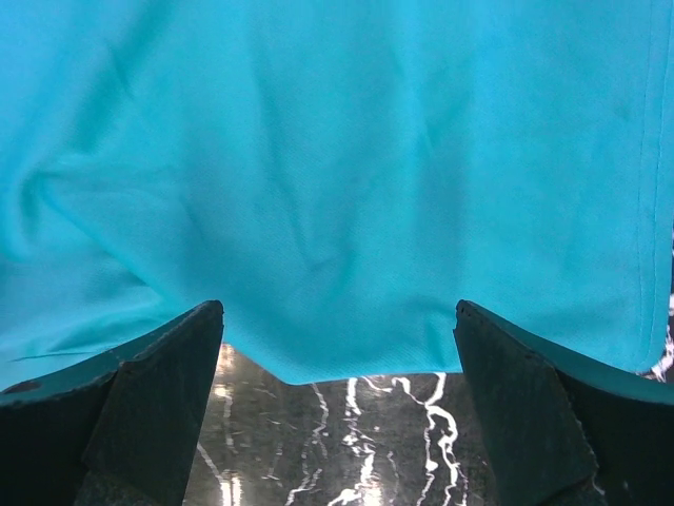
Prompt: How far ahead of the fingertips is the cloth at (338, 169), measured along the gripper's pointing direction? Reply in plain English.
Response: 94 millimetres forward.

